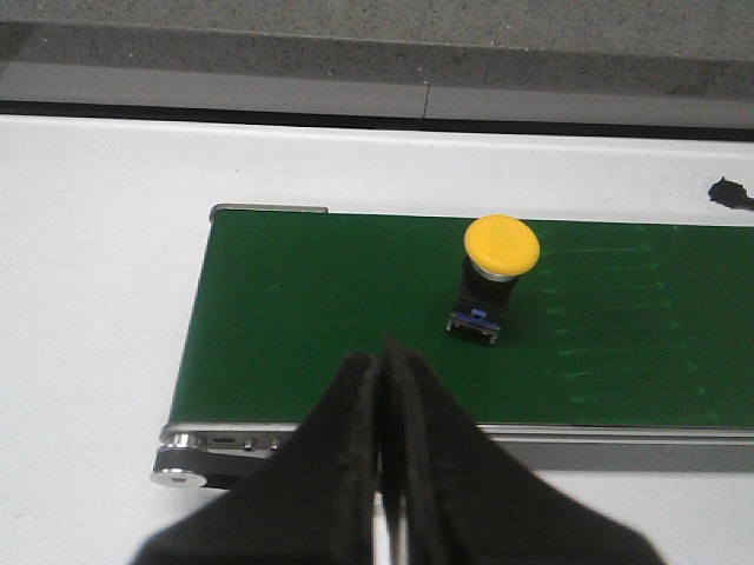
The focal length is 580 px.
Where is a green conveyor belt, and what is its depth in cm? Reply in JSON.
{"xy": [629, 328], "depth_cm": 35.7}
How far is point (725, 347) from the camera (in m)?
0.35
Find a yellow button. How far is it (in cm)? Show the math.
Position in the image: (501, 244)
Edge pixels: (465, 245), (538, 245)
Apparent size = 538 - 465 = 73 px
True size: about 3.8 cm
Distance = focal length * true size / apparent size = 580 * 3.8 / 73 = 30.2 cm
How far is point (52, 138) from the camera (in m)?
0.52
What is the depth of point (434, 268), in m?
0.38
